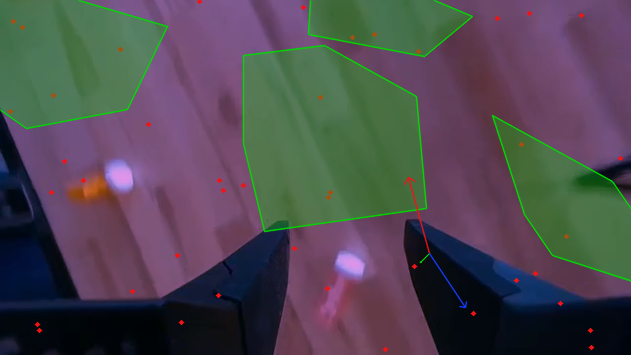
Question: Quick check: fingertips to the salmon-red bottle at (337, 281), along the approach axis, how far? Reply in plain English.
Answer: 149 mm from the fingertips.

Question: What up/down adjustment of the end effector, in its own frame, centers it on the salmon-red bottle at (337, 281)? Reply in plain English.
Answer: Go 139 mm down.

